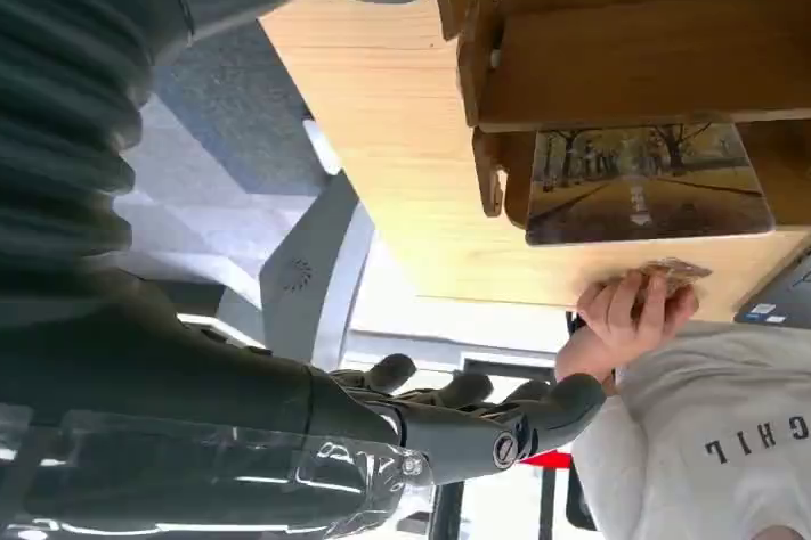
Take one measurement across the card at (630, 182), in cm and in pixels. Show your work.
Real size ≈ 5.4 cm
Opposite edges: (529, 188), (756, 176)
Size in pixels = √((756 − 529)² + (188 − 176)²) = 227 px
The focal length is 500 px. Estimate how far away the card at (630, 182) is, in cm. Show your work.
Depth = focal length × real size ÷ size in pixels = 500 × 5.4 ÷ 227 = 11.9 cm
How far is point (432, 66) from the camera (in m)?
0.285
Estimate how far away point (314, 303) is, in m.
1.286
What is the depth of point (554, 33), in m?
0.163
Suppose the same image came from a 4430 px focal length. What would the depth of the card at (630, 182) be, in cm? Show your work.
Depth = focal length × real size ÷ size in pixels = 4430 × 5.4 ÷ 227 = 105.4 cm
